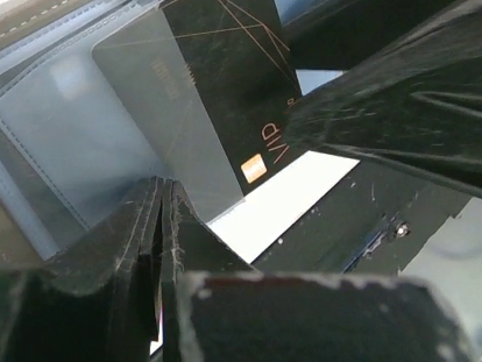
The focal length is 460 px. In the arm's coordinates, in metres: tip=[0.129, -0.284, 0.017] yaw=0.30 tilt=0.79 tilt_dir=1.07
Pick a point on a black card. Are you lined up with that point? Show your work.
Black card: pixel (221, 20)
Where the gripper would land if it went straight down: (145, 172)
Offset right in the image ≈ 0.018 m
Offset up in the image ≈ 0.051 m
Image right, in the arm's axes = (cos(yaw), sin(yaw)) = (cos(0.30), sin(0.30)) = (0.955, 0.296)
Image up, in the arm's axes = (-sin(yaw), cos(yaw)) = (-0.296, 0.955)
Move = offset right × image right + offset up × image up = 0.018 × (0.955, 0.296) + 0.051 × (-0.296, 0.955) = (0.002, 0.054) m
New position = tip + move = (0.129, -0.284) + (0.002, 0.054) = (0.131, -0.230) m
Length of the move = √(0.002² + 0.054²) = 0.054 m
Lined up (within 0.02 m)? 0.054 ≥ 0.02, so no
